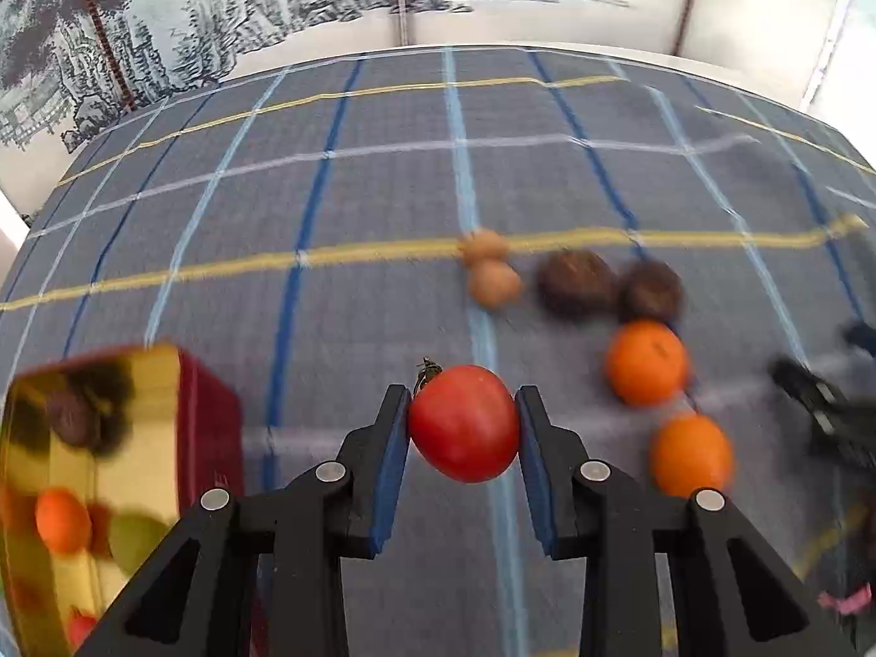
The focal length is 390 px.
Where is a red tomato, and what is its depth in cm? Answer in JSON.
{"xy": [464, 422], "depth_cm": 9.7}
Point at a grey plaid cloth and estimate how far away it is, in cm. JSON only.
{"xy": [338, 182], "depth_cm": 25.9}
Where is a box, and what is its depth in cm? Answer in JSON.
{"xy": [167, 374], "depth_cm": 13.6}
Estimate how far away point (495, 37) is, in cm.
53.3
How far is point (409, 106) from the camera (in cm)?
32.1
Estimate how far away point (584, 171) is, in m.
0.266
